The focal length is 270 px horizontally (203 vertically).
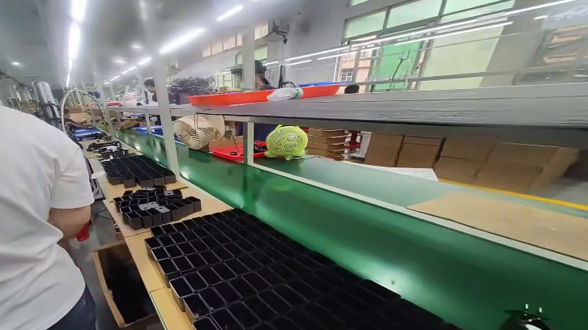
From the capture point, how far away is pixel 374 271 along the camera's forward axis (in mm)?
692

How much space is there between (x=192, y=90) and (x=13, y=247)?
1.26 m

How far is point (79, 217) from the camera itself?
0.42m

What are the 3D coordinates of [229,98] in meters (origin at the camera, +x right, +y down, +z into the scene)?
(-0.182, -0.267, 0.831)

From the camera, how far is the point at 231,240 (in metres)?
0.64

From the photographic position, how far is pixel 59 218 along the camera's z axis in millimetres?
386

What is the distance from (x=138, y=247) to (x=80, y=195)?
0.29 meters

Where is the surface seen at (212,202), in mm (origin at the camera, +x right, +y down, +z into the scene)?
(-267, 171, 931)

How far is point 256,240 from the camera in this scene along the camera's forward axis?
2.145 ft

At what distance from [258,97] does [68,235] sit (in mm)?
669

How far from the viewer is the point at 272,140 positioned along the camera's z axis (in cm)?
161.7

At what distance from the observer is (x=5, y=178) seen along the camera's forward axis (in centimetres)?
23.4

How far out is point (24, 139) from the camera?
27.0 centimetres

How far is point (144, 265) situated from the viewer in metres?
0.53

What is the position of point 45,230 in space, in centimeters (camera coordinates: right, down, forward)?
(-37.6, 13.6, 31.2)

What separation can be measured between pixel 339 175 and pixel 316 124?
1023mm
